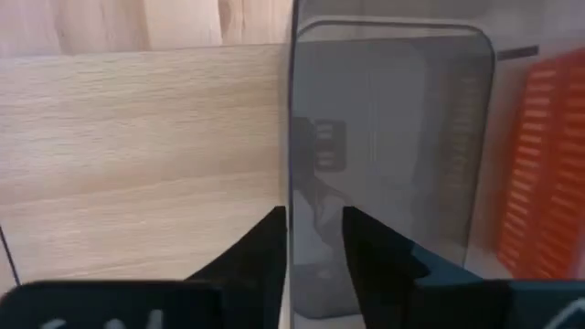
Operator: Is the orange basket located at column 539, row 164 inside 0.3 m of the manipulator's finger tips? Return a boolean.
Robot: True
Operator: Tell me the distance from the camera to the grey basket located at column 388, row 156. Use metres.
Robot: 0.175 m.
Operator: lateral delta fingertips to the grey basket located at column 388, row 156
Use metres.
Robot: Right by 0.047 m.
